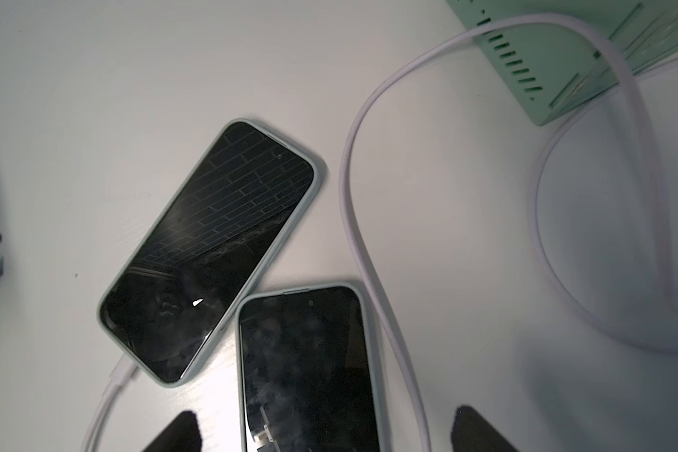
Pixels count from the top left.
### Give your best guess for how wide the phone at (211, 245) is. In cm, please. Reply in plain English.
I'd estimate 7.3 centimeters.

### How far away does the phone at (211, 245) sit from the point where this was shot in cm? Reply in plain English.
Roughly 19.4 centimeters.

